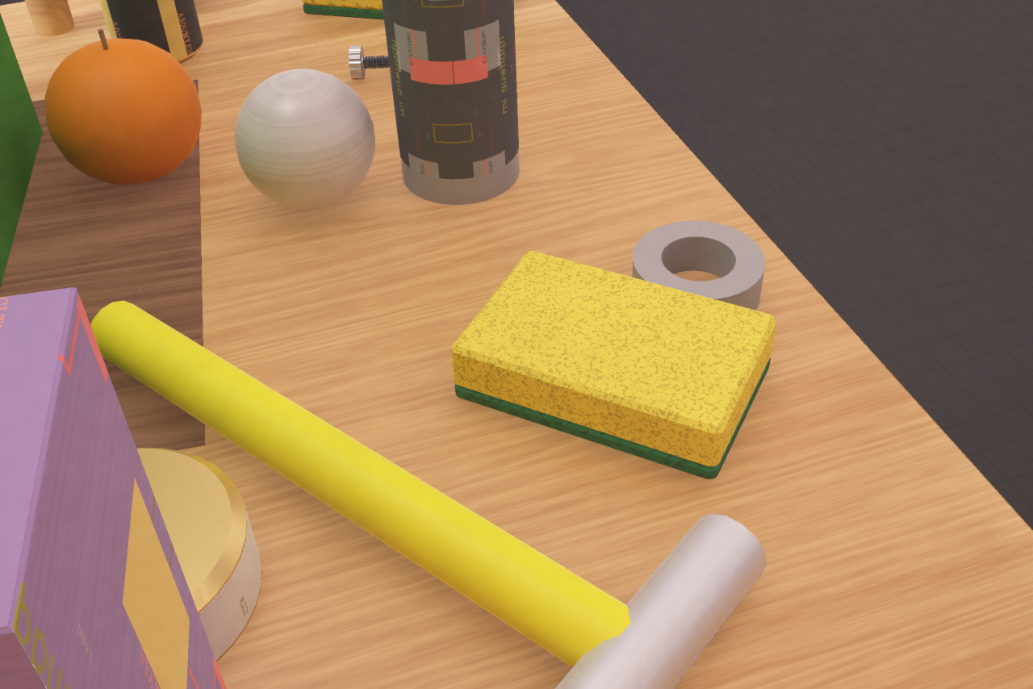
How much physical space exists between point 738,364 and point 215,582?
0.202 m

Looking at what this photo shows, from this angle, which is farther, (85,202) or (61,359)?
(85,202)

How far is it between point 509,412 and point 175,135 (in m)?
0.236

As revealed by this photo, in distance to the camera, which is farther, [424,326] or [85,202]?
[85,202]

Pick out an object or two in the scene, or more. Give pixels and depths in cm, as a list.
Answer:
- sponge (616,361): 42.0 cm

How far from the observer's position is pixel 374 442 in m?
0.430

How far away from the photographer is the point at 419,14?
1.597ft

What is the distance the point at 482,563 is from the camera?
355 mm

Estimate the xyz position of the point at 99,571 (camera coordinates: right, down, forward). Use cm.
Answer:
(-7.8, 4.3, 20.9)

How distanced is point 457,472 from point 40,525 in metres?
0.244

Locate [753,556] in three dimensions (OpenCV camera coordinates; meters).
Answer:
(0.076, 0.068, 0.357)

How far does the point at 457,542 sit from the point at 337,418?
10.1 centimetres

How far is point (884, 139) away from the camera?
2.144 meters

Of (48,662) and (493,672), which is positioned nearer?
(48,662)

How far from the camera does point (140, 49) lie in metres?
0.541

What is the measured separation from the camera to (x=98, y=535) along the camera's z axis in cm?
21.2

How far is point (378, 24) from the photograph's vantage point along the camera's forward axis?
70.5 cm

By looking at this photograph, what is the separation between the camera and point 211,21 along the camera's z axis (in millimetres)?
717
